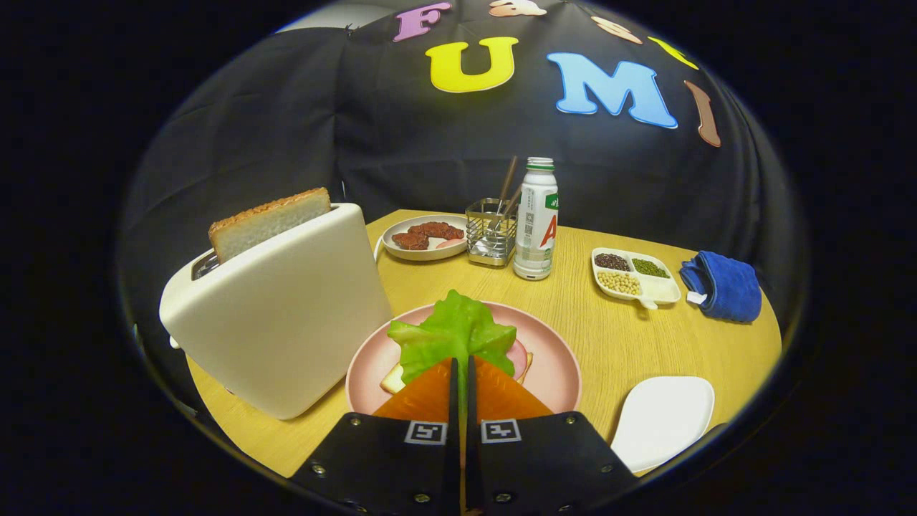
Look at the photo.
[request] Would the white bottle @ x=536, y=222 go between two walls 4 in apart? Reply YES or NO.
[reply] YES
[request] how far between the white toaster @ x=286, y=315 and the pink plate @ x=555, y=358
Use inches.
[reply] about 9 in
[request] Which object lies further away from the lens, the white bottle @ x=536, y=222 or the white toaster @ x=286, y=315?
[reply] the white bottle
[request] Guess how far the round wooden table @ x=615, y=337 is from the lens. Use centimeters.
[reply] about 24 cm
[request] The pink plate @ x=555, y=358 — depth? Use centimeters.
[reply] about 20 cm
